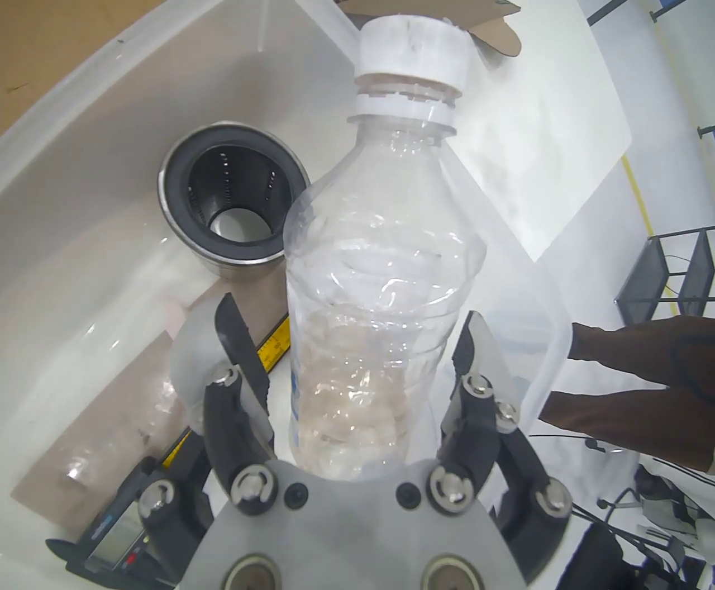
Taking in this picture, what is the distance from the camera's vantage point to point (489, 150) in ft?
0.78

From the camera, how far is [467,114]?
0.23 metres

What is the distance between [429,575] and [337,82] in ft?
0.80

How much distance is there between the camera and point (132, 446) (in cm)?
14.0

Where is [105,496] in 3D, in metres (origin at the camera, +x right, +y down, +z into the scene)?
(-0.136, 0.105, 0.134)

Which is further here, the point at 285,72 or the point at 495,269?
the point at 495,269

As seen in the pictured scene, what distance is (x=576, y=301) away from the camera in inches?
56.08

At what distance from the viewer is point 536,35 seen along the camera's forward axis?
264 mm

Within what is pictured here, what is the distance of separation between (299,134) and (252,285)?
103 mm

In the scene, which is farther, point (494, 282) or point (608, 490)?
point (608, 490)

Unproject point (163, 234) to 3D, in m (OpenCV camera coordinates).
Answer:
(-0.104, -0.039, 0.143)

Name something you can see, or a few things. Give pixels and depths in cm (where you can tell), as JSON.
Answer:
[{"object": "metal bushing", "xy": [234, 195], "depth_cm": 14.4}, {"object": "clear bin", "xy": [84, 129]}, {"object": "bottle", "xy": [379, 269]}]

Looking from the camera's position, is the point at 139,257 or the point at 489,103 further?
the point at 489,103

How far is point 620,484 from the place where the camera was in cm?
172.2

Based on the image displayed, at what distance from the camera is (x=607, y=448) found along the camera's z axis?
4.990 ft

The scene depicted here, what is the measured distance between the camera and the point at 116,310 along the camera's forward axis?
0.444 feet

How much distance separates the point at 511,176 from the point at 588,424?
37.27 inches

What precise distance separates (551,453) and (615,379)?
0.75 m
